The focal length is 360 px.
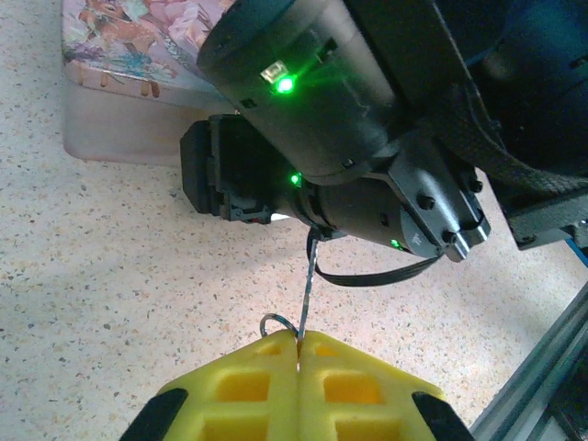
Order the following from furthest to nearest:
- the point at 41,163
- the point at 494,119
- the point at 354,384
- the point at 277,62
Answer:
the point at 41,163, the point at 494,119, the point at 277,62, the point at 354,384

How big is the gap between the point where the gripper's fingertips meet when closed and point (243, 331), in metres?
0.177

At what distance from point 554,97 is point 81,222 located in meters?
0.269

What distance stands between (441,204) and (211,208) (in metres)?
0.146

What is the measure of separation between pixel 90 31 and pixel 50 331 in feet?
0.607

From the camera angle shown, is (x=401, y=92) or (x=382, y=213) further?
(x=382, y=213)

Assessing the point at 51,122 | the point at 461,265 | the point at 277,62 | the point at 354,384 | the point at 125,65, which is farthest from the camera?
the point at 461,265

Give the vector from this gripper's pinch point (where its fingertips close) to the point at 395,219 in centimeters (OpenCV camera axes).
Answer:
(3.8, -3.5, 4.4)

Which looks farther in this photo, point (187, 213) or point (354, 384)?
point (187, 213)

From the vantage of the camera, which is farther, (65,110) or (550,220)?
(65,110)

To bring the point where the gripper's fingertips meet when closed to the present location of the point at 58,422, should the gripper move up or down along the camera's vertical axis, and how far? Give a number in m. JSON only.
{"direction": "down", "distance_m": 0.071}

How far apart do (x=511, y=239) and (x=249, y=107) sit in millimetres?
551

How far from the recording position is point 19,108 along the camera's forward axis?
0.268 m

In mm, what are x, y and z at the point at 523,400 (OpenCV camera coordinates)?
(234, 184, 361)

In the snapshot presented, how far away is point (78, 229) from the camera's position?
0.242m

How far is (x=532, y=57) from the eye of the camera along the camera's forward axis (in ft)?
0.386

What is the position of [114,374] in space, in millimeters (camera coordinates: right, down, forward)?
(-105, 91, 208)

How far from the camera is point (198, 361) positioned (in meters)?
0.233

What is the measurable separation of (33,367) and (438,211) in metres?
0.221

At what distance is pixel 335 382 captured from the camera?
0.072 m

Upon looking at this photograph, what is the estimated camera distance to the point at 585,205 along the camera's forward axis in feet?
0.342

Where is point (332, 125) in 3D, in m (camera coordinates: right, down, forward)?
(0.012, -0.029, 0.109)

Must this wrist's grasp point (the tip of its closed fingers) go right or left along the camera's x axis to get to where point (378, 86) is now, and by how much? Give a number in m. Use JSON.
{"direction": "right", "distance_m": 0.024}

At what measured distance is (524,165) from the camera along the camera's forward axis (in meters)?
0.104

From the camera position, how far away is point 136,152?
0.916ft

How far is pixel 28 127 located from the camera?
0.264 meters

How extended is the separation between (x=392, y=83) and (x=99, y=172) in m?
0.243
